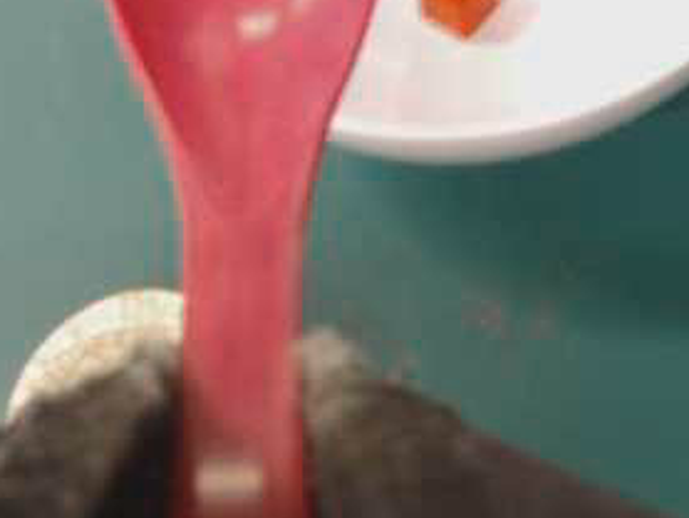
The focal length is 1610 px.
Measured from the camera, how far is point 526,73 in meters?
0.391

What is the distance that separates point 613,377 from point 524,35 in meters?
0.088

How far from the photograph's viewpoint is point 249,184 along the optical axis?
6.58 inches

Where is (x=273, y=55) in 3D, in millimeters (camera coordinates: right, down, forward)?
(-8, -22, 174)

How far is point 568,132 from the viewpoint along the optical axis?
329mm

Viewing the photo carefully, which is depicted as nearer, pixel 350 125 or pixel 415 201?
pixel 350 125

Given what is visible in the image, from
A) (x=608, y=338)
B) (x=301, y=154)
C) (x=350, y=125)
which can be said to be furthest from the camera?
(x=608, y=338)

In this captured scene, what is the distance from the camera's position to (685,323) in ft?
1.211

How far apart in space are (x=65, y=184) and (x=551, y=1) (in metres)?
0.130

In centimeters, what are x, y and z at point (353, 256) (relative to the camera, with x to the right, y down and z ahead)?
(0.2, -0.1, 39.2)

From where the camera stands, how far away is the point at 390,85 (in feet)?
1.278

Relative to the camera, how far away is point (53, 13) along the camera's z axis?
43.6 cm

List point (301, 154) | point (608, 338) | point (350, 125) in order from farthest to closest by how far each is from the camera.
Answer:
1. point (608, 338)
2. point (350, 125)
3. point (301, 154)

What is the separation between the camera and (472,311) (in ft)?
1.246

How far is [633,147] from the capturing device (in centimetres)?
39.1

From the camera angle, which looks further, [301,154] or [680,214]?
[680,214]

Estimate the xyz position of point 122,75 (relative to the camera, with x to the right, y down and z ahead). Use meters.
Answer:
(-0.058, -0.048, 0.424)

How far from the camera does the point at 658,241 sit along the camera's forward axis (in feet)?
1.243

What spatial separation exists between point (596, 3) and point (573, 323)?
0.080 m

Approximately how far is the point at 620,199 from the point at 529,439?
0.208 feet

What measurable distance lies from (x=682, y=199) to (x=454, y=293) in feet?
0.188

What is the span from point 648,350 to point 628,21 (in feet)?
0.261

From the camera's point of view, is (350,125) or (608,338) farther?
(608,338)
